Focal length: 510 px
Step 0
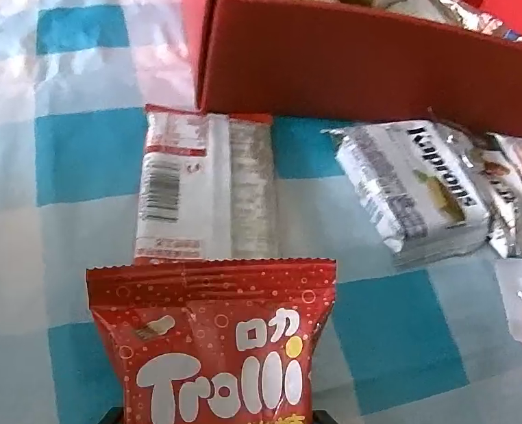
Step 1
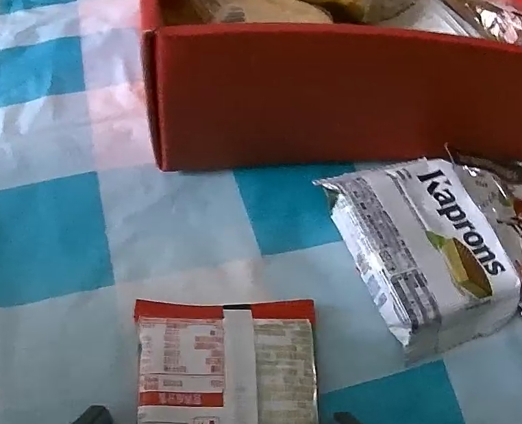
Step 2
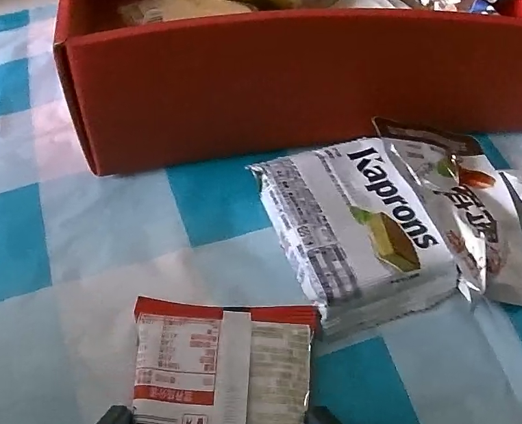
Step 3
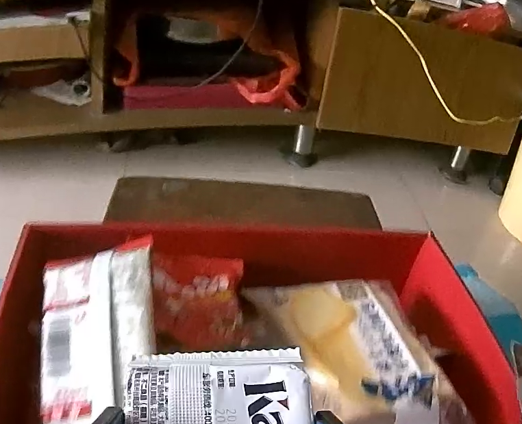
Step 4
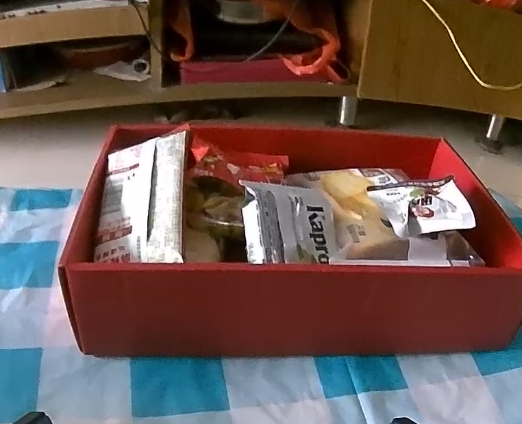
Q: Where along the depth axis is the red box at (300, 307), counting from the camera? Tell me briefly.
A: 276 mm or so.
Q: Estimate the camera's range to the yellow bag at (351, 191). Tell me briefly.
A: Estimated at 366 mm.
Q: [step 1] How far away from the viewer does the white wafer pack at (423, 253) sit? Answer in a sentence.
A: I'd estimate 183 mm.
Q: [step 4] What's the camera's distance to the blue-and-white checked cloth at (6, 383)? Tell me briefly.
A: Around 264 mm.
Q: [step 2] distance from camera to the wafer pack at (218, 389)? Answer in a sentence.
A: The depth is 147 mm.
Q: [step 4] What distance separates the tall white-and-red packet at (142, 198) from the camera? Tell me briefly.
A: Somewhere near 309 mm.
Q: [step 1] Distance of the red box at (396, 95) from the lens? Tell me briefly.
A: 195 mm from the camera.
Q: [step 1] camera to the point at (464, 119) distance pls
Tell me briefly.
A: Close to 211 mm.
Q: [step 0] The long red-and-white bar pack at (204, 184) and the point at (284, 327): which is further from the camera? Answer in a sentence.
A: The long red-and-white bar pack at (204, 184) is the more distant one.
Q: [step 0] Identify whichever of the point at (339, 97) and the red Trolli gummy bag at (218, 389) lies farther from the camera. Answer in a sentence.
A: It's the point at (339, 97).
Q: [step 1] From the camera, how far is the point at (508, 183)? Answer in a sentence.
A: The camera is 223 mm from the point at (508, 183).
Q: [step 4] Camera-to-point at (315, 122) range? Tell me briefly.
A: 1193 mm or so.
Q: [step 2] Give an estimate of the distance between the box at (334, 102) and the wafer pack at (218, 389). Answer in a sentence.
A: My estimate is 127 mm.
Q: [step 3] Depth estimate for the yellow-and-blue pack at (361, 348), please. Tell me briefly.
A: Approximately 271 mm.
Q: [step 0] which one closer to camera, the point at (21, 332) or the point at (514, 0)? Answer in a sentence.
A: The point at (21, 332) is closest.
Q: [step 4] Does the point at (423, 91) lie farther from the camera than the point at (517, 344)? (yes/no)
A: yes
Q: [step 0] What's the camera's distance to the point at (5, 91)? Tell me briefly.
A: Roughly 244 mm.
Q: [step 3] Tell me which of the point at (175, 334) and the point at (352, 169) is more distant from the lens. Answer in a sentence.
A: That would be the point at (352, 169).
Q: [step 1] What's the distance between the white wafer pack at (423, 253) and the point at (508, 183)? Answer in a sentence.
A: That's roughly 76 mm.
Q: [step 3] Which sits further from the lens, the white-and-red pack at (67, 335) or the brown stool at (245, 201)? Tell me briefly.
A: Looks like the brown stool.
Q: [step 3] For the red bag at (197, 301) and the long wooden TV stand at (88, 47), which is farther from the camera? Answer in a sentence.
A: The long wooden TV stand is deeper.
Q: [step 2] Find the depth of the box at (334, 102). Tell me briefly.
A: Maybe 212 mm.
